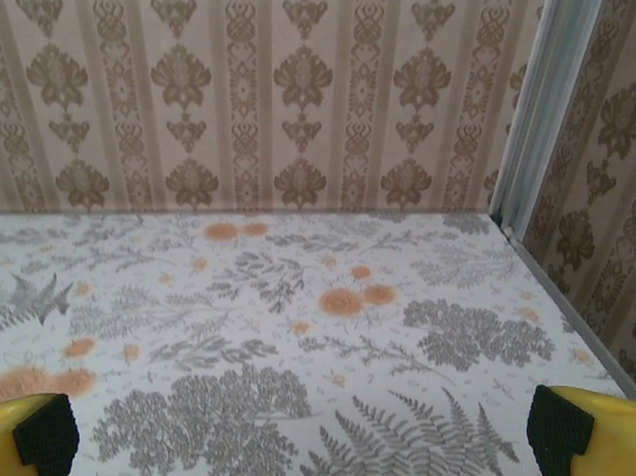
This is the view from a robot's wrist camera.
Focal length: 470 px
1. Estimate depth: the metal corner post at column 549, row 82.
54.3 centimetres
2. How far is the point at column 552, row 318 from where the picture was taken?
44.6 centimetres
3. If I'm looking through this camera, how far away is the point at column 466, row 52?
54.4 centimetres
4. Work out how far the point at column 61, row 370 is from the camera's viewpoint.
36.2 centimetres
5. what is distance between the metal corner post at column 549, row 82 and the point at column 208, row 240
43.4 centimetres
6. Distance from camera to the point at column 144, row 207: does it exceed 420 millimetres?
yes
